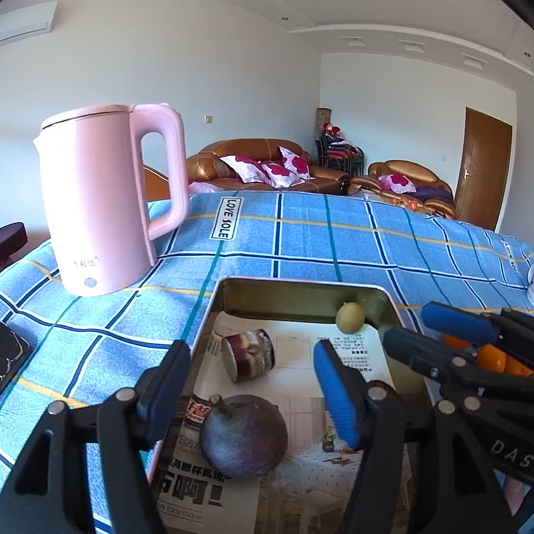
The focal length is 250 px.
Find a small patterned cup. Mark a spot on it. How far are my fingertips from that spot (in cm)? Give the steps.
Where the fingertips would meet: pixel (250, 346), depth ≈ 13.1 cm
Small patterned cup: pixel (248, 355), depth ≈ 16.3 cm
Ahead = object depth - fingertip depth = 16.3 - 13.1 = 3.2 cm
Right of the fingertips ≈ -0.1 cm
Down from the fingertips ≈ 1.5 cm
Distance = √(ahead² + right² + down²) = √(3.2² + (-0.1)² + 1.5²) = 3.5 cm
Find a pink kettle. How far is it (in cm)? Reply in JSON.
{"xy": [102, 197], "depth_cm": 22.3}
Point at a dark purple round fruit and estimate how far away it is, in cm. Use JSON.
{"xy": [244, 436], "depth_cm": 10.2}
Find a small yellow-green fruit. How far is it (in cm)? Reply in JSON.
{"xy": [351, 317], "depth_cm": 20.8}
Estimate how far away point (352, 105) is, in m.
3.236
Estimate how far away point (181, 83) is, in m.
1.827
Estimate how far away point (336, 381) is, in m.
0.086
